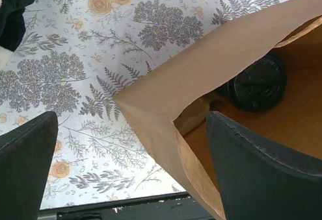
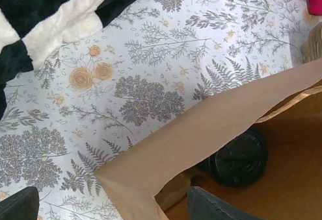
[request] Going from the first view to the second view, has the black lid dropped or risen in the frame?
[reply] dropped
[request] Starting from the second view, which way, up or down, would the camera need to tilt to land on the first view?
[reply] down
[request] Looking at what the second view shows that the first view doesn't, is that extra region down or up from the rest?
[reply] up
